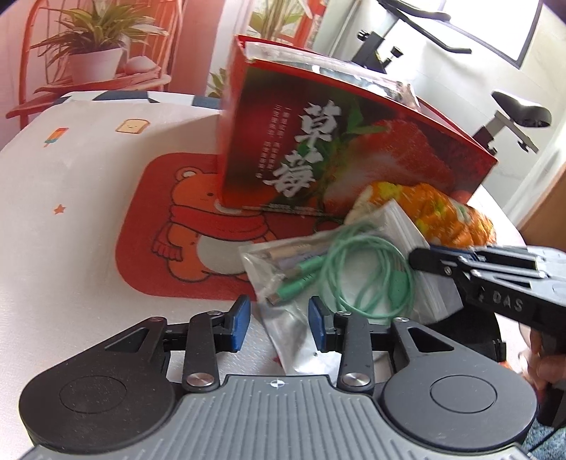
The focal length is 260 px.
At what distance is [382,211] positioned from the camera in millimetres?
208

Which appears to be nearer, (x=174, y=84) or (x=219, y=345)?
(x=219, y=345)

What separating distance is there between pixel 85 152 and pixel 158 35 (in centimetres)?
48.4

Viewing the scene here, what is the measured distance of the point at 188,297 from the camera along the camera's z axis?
16.8cm

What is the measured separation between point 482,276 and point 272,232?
0.555 ft

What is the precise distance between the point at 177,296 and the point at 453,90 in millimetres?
1327

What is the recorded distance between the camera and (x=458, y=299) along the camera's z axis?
0.164 m

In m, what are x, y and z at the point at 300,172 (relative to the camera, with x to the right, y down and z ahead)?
(0.019, -0.055, 0.214)

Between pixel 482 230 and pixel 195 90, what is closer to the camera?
pixel 482 230

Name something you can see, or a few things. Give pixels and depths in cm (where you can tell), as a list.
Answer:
- desk [71,219]: 17.6 cm
- coiled green cable [368,272]
- red mat [184,226]: 20.8 cm

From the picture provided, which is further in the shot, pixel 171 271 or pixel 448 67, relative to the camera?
pixel 448 67

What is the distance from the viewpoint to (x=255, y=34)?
0.625 meters

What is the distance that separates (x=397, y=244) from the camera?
20.0cm

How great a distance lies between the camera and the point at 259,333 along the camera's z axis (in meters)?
0.165

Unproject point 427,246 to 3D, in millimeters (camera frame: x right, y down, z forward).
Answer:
(122, 6, 191)

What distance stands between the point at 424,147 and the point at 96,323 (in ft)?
0.974

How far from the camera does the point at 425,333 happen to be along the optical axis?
0.080 m

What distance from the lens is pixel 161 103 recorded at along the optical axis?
0.359 metres
